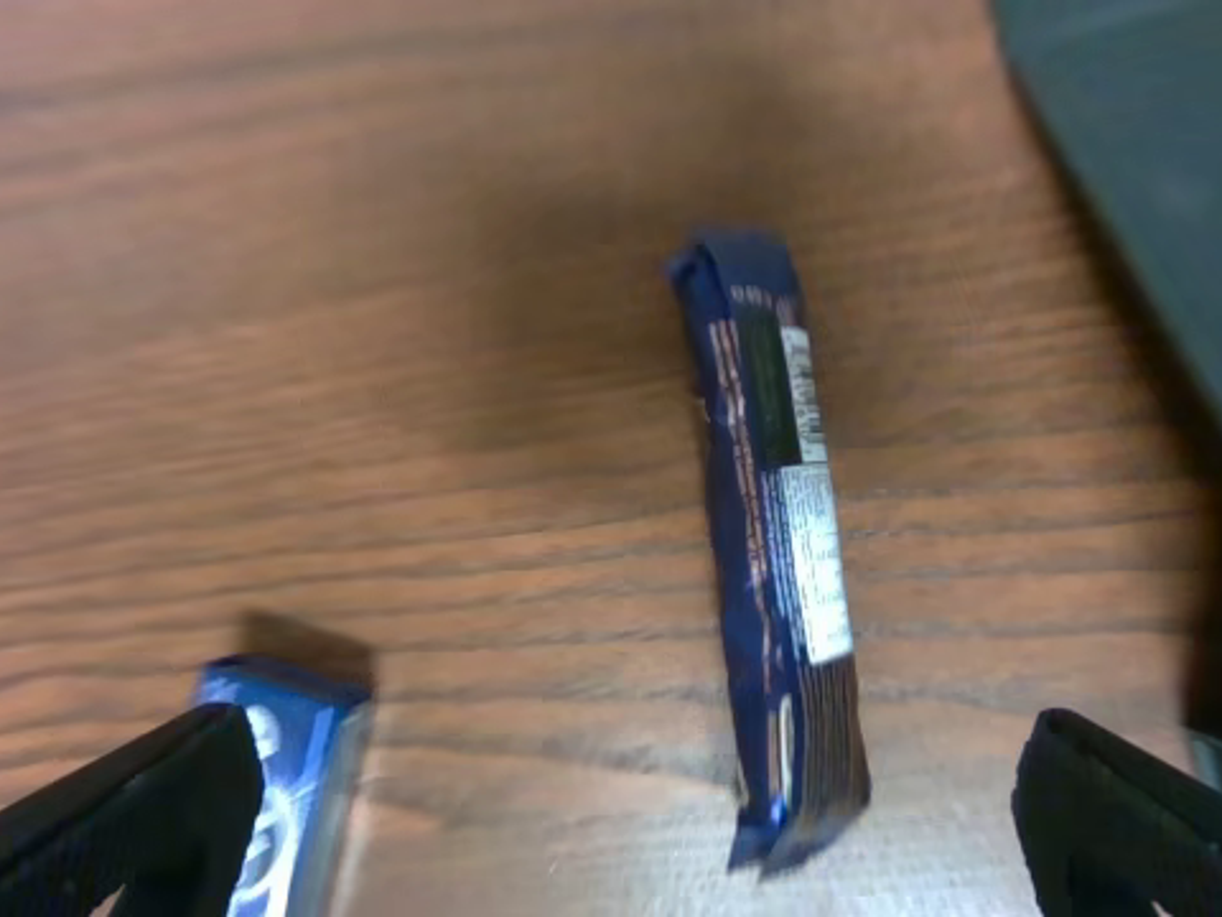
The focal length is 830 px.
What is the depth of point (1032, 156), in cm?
19.9
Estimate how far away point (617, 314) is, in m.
0.21
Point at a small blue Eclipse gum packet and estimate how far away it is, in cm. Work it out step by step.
Pixel: (772, 518)
Opposite edges: (739, 232), (804, 858)
Apparent size = √((804 - 739)² + (858 - 232)²) = 629 px
Actual size ≈ 13.7 cm
Distance from the camera = focal length × actual size / apparent size = 830 × 13.7 / 629 = 18.1 cm
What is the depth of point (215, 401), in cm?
22.8
